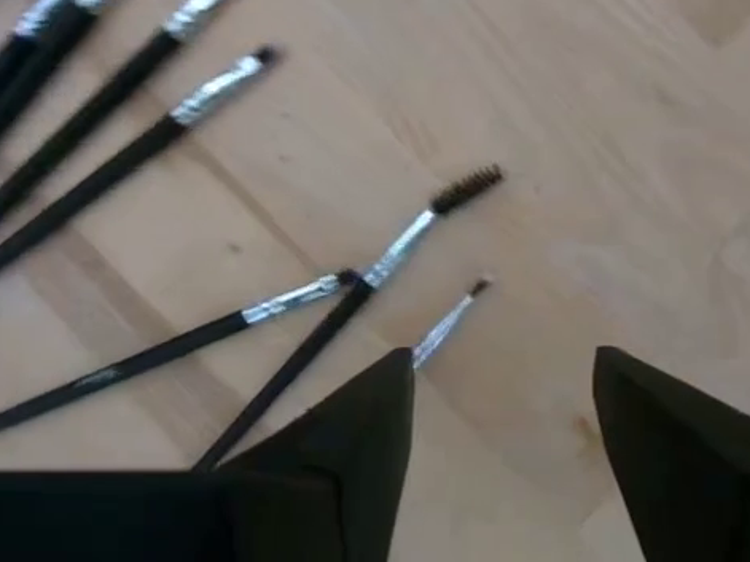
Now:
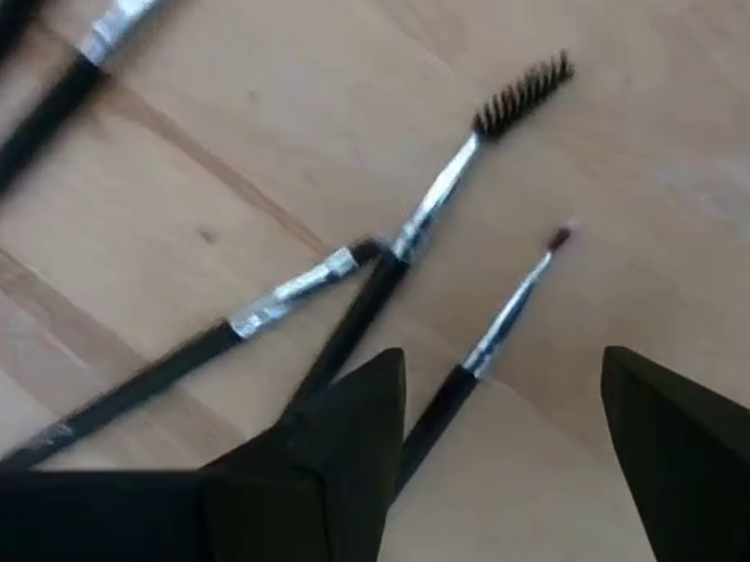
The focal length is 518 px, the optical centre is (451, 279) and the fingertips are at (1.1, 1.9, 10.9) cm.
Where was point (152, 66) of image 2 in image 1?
[217, 128]
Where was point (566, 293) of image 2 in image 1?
[479, 325]
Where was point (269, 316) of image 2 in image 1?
[272, 312]
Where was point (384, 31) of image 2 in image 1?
[379, 130]
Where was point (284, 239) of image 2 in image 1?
[287, 258]
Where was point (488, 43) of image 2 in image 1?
[449, 150]
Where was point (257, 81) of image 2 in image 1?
[287, 149]
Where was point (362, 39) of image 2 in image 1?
[363, 133]
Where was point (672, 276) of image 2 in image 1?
[553, 322]
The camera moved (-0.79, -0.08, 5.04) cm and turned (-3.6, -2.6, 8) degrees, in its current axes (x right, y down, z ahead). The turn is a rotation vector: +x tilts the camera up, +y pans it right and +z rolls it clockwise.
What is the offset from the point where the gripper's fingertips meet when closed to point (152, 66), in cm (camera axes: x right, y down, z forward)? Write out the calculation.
Match in image 1: (217, 128)
Lens distortion: small
With the camera's turn undone = (217, 128) rotated by (3.6, 2.6, -8) degrees = (220, 128)
Shift in x = 220 - 152 = 68 px
Pixels from centre = 220 - 451 = -231 px
Depth = (focal length * move right - pixels from centre * move ahead) / shift = (518 * (-0.79) - (-231) * 5.04) / 68 = (-409.22 - (-1164.24)) / 68 = 755.02 / 68 = 11.1 cm
Right of the camera = (x - centre x) * depth / focal length = (152 - 451) * 11.1 / 518 = -6.4 cm
Down from the camera = (y - centre y) * depth / focal length = (66 - 279) * 11.1 / 518 = -4.6 cm
Offset = (right, down, depth) - fingertips = (-6.4, -4.6, 11.1) - (1.1, 1.9, 10.9) = (-7.5, -6.5, 0.2) cm
If I closed now, would that point be between the fingertips? no
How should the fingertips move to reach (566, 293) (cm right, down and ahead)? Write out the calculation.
Match in image 1: (479, 325)
Lens distortion: small
With the camera's turn undone = (479, 325) rotated by (3.6, 2.6, -8) degrees = (506, 287)
Shift in x = 506 - 566 = -60 px
Pixels from centre = 506 - 451 = 55 px
Depth = (focal length * move right - pixels from centre * move ahead) / shift = (518 * (-0.79) - 55 * 5.04) / (-60) = (-409.22 - 277.2) / (-60) = -686.42 / (-60) = 11.4 cm
Right of the camera = (x - centre x) * depth / focal length = (566 - 451) * 11.4 / 518 = 2.5 cm
Down from the camera = (y - centre y) * depth / focal length = (293 - 279) * 11.4 / 518 = 0.3 cm
Offset = (right, down, depth) - fingertips = (2.5, 0.3, 11.4) - (1.1, 1.9, 10.9) = (1.4, -1.6, 0.5) cm
If I closed now, would that point be between the fingertips? maybe
